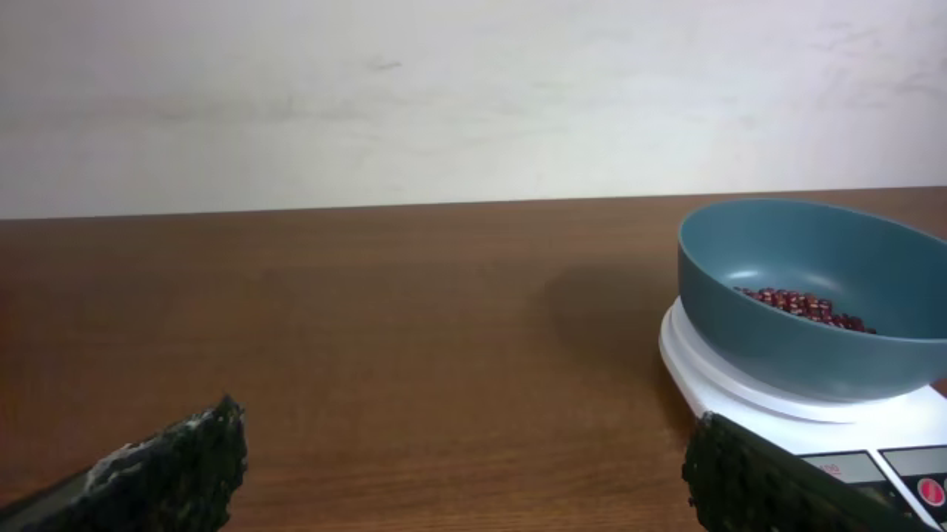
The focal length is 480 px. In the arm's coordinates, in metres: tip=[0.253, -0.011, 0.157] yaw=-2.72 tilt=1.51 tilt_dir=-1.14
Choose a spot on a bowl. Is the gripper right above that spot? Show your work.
Bowl: pixel (833, 251)
Spot straight below the gripper: below the image
Error right in the image ≈ 0.261 m
Error up in the image ≈ 0.246 m
Image right, in the arm's axes = (cos(yaw), sin(yaw)) = (cos(-2.72), sin(-2.72)) = (-0.912, -0.409)
Image up, in the arm's axes = (-sin(yaw), cos(yaw)) = (0.409, -0.912)
Move = error right * image right + error up * image up = 0.261 * (-0.912, -0.409) + 0.246 * (0.409, -0.912) = (-0.137, -0.331) m
Target = tip + move = (0.253, -0.011) + (-0.137, -0.331) = (0.116, -0.342) m
Distance to move = sqrt((-0.137)^2 + (-0.331)^2) = 0.358 m
Lined up (within 0.02 m)? 0.358 >= 0.02, so no
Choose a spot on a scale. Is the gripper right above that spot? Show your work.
Scale: pixel (873, 442)
Spot straight below the gripper: below the image
Error right in the image ≈ 0.222 m
Error up in the image ≈ 0.119 m
Image right, in the arm's axes = (cos(yaw), sin(yaw)) = (cos(-2.72), sin(-2.72)) = (-0.912, -0.409)
Image up, in the arm's axes = (-sin(yaw), cos(yaw)) = (0.409, -0.912)
Move = error right * image right + error up * image up = 0.222 * (-0.912, -0.409) + 0.119 * (0.409, -0.912) = (-0.154, -0.199) m
Target = tip + move = (0.253, -0.011) + (-0.154, -0.199) = (0.099, -0.210) m
Distance to move = sqrt((-0.154)^2 + (-0.199)^2) = 0.252 m
Lined up (within 0.02 m)? 0.252 >= 0.02, so no
